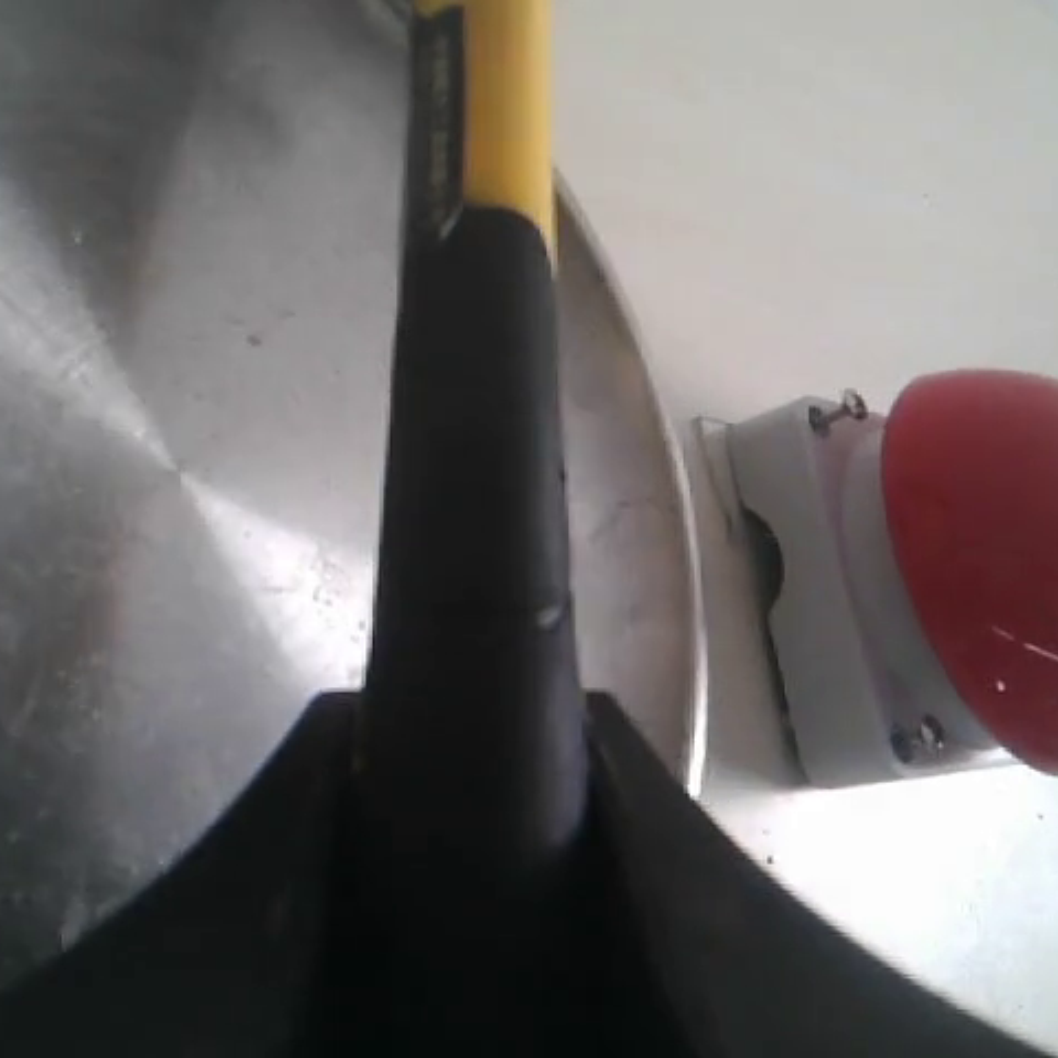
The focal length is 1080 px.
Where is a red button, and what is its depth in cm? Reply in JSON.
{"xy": [1023, 483], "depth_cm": 21.0}
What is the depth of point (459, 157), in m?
0.106
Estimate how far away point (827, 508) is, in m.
0.229
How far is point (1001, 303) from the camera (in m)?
0.402
